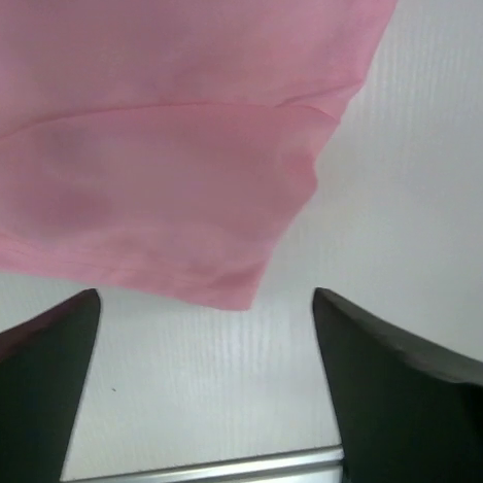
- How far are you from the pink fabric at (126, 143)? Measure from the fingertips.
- roughly 8.2 cm
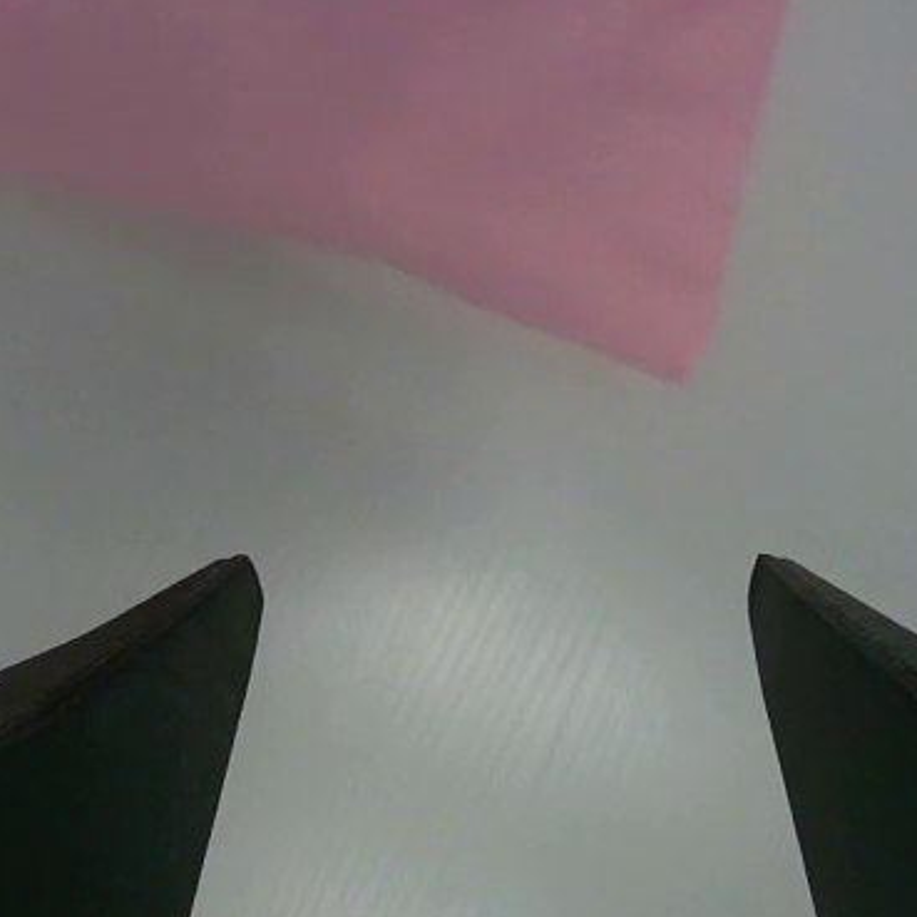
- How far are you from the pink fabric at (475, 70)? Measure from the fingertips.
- roughly 18.0 cm
